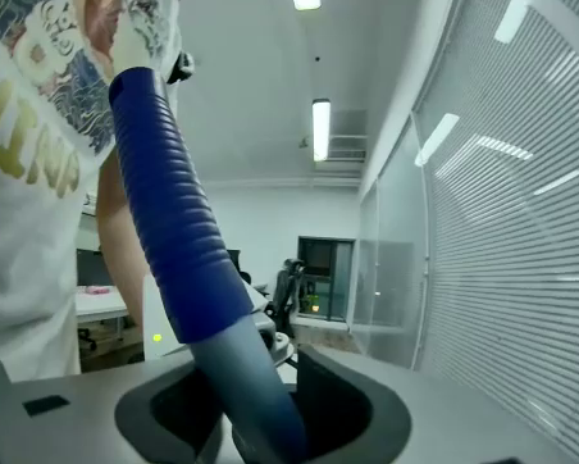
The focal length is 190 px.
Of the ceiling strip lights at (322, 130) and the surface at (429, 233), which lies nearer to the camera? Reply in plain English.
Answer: Comparing the ceiling strip lights at (322, 130) and the surface at (429, 233), the smaller distance from the camera belongs to the surface at (429, 233).
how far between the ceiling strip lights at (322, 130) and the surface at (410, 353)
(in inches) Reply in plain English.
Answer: The real-world distance between the ceiling strip lights at (322, 130) and the surface at (410, 353) is approximately 110.2in.
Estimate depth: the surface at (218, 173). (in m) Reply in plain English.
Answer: The distance from the camera to the surface at (218, 173) is 5.344m.
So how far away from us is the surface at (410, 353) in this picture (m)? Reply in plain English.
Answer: The z-distance from the camera to the surface at (410, 353) is 1.215m.
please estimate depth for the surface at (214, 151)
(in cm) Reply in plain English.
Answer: From where the picture was taken, the surface at (214, 151) is about 437.7cm away.
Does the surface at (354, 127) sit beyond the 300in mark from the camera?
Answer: no
